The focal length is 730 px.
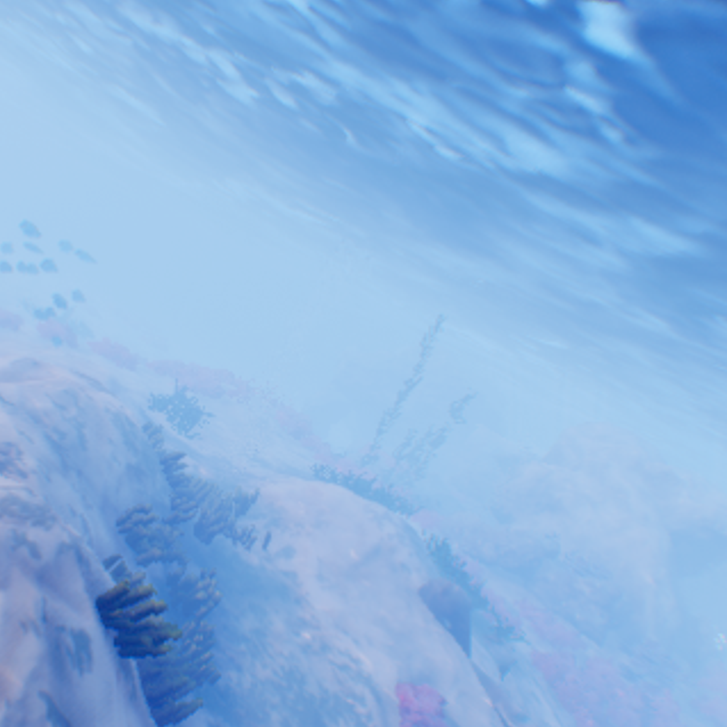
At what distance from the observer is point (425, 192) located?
27.0 meters

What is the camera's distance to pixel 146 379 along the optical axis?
3094 centimetres

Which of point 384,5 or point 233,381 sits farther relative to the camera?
point 233,381

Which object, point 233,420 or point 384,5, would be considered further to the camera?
point 233,420

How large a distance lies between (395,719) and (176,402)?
18427 millimetres

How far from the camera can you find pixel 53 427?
12649 millimetres

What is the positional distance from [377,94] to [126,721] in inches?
676

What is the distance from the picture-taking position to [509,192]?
22.5m

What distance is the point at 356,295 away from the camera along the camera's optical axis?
80.9 metres

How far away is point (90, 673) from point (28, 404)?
7700 millimetres

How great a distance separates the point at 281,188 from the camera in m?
40.8

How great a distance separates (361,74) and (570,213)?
6.88 metres

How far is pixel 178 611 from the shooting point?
13081 millimetres

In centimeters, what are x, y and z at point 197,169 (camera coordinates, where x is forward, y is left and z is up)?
(5097, 1196, 1340)

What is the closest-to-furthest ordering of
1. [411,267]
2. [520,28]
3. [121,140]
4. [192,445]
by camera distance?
[520,28] < [192,445] < [411,267] < [121,140]

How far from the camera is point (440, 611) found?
18.2m

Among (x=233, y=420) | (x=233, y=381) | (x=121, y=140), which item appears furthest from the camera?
(x=121, y=140)

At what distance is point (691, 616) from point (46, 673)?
3300cm

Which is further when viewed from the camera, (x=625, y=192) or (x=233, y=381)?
(x=233, y=381)

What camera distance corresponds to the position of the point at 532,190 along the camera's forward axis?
21.3 m

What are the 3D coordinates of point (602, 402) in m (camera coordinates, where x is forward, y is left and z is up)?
(59.16, -17.42, -3.24)

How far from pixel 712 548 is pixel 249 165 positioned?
28.7 m

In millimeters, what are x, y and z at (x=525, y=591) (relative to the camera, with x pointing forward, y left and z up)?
(28634, -5914, -8795)
